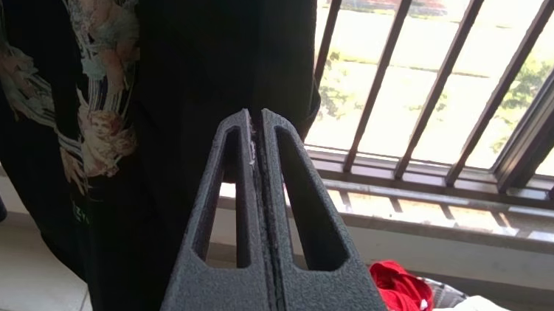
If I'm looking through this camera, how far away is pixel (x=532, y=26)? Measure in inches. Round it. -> About 39 in.
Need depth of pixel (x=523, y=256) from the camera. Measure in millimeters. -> About 1283 mm.
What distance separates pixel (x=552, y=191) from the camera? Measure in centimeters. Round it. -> About 125 cm.
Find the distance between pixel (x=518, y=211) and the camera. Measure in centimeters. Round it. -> About 128 cm.
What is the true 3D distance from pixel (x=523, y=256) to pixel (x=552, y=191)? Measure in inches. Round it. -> About 7 in.
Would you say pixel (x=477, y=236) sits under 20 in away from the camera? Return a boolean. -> False
